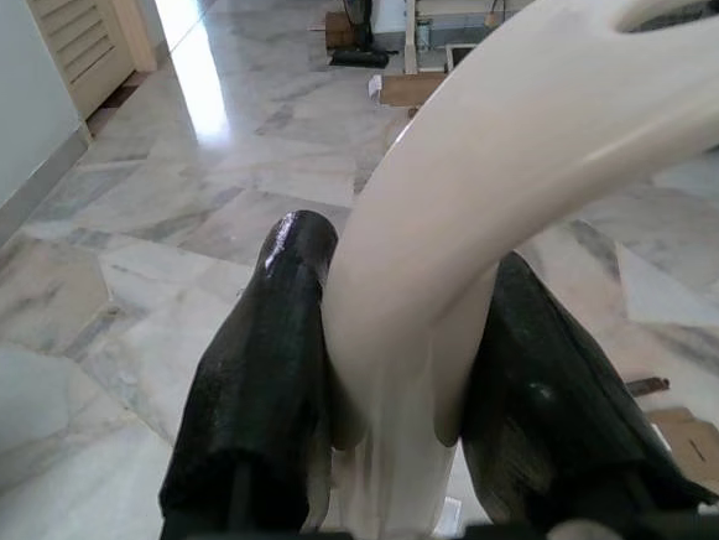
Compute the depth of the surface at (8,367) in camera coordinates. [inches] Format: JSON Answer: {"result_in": 40.5}
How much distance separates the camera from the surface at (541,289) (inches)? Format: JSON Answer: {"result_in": 2.8}
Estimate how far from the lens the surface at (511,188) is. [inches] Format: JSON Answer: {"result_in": 2.7}
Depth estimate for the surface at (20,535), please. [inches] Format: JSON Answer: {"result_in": 31.8}
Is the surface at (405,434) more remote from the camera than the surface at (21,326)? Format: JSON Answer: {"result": false}
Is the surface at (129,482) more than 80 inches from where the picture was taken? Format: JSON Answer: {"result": false}
